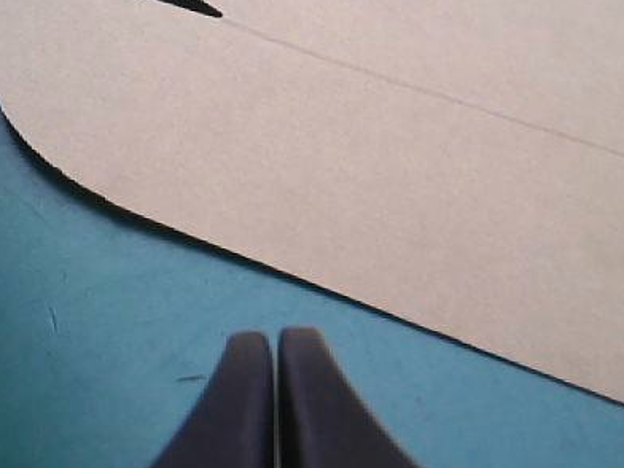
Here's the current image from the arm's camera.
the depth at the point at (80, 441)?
Depth: 25 centimeters.
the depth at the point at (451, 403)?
Depth: 27 centimeters.
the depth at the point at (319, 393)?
Depth: 10 centimeters.
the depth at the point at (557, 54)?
Depth: 36 centimeters.
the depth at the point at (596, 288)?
Depth: 30 centimeters.
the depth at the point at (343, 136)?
Depth: 32 centimeters.
